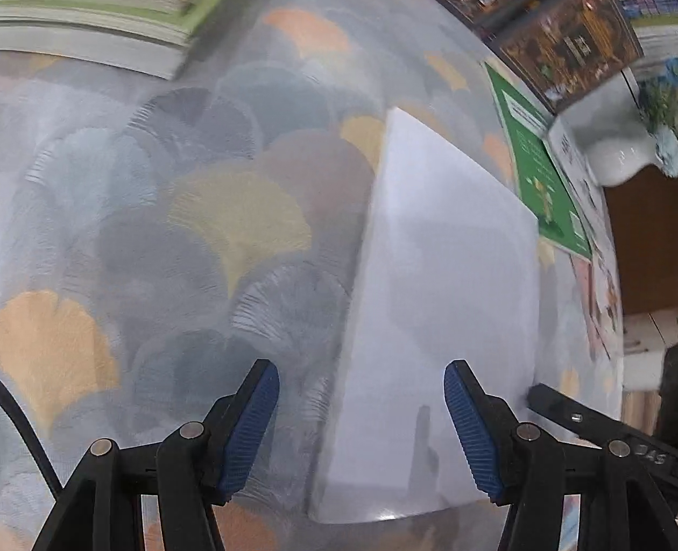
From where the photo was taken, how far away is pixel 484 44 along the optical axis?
0.338m

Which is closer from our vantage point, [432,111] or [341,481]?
[341,481]

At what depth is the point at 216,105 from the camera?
0.408ft

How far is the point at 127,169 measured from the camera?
0.332 ft

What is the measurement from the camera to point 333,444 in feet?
0.411

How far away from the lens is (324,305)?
0.448ft

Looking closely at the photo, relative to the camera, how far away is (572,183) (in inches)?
12.96

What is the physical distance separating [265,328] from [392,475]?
9.4cm

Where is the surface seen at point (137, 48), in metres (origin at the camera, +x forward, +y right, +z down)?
(0.092, -0.085, -0.093)

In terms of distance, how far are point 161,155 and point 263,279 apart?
65 mm

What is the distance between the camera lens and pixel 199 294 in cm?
11.0

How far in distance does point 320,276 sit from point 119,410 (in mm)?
95

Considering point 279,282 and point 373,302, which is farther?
point 373,302

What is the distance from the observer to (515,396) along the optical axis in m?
0.194

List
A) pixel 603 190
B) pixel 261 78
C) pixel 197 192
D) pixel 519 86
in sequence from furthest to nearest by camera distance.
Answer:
pixel 603 190 > pixel 519 86 > pixel 261 78 > pixel 197 192

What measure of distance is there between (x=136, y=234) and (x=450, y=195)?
6.86 inches

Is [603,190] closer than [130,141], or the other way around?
[130,141]

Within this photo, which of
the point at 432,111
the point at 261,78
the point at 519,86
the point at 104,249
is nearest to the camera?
the point at 104,249

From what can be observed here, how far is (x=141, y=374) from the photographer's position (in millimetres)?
94

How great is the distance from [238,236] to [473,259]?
142 millimetres

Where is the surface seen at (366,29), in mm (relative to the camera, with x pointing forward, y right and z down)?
(195, 17, -183)

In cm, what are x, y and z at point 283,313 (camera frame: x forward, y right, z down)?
(12.6, -2.2, 1.5)

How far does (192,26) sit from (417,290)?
0.159 metres
